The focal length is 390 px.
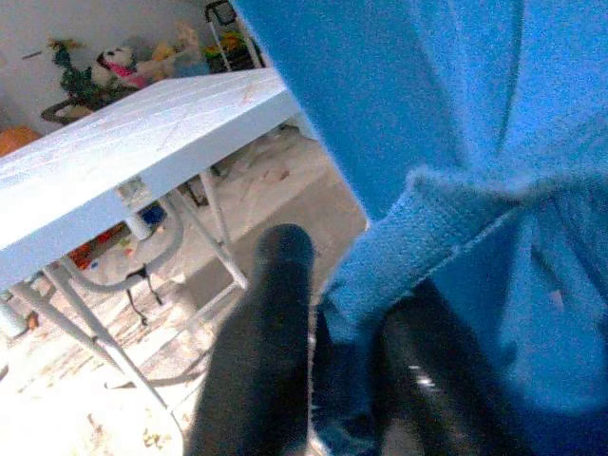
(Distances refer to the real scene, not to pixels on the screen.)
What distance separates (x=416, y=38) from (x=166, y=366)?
1.212 m

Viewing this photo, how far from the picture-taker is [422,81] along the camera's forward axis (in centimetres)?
12.2

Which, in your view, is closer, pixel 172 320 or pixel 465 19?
pixel 465 19

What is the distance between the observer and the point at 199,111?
0.633m

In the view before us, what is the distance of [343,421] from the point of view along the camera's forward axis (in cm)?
7.1

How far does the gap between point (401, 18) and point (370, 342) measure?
0.103 meters

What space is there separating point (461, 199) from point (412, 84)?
0.079 m

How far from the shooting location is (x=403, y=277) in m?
0.061

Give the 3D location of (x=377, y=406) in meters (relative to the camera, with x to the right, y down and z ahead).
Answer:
(0.012, 0.031, 0.066)

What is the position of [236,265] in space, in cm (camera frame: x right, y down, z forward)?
(-18.4, 9.9, 98.9)

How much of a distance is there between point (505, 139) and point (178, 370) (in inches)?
46.21

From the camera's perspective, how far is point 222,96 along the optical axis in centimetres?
67.1

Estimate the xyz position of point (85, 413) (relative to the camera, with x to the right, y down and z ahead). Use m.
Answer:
(-0.634, 0.530, 1.092)

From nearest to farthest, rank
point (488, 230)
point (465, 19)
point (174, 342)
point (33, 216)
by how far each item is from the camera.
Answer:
point (488, 230) < point (465, 19) < point (33, 216) < point (174, 342)

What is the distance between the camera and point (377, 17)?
119mm

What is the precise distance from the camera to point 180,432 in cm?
88.3

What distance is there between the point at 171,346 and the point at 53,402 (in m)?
0.382

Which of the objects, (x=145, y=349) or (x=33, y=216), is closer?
(x=33, y=216)

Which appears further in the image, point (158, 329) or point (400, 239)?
point (158, 329)

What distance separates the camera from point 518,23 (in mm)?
112

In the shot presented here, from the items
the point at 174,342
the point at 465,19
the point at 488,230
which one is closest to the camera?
the point at 488,230

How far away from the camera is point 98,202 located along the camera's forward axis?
0.445m

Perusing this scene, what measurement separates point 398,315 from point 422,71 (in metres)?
0.089
